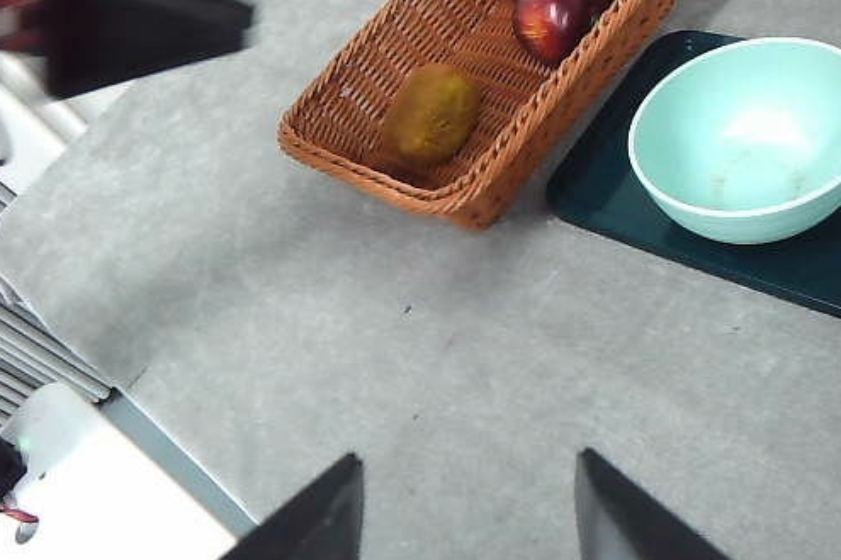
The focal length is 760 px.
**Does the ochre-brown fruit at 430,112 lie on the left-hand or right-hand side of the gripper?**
I'm going with left.

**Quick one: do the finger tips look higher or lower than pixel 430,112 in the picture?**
The finger tips are lower in the picture.

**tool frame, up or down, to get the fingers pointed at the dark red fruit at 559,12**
Move the gripper up.

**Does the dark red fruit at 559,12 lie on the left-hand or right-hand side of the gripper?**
I'm going with right.

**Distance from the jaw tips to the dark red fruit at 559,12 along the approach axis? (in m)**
Roughly 0.415 meters.

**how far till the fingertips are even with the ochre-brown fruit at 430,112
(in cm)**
Approx. 39.8 centimeters.

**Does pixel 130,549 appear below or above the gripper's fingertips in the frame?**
In the frame, pixel 130,549 is below the gripper's fingertips.

